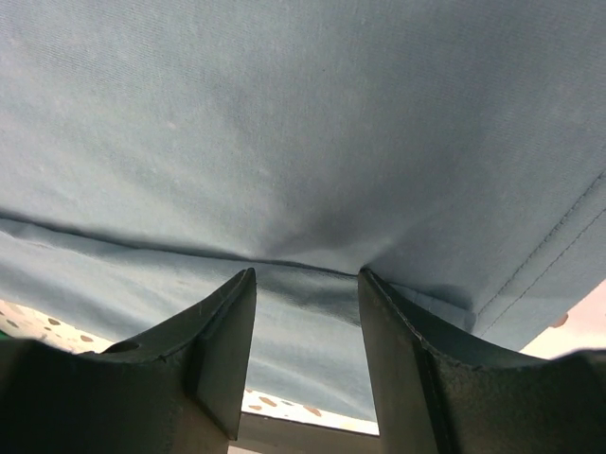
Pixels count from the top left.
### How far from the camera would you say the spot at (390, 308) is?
0.10 metres

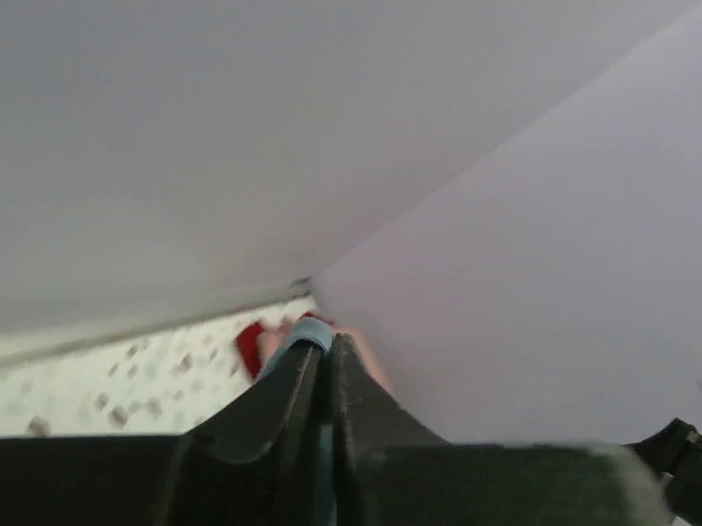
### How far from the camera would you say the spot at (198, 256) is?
0.52 metres

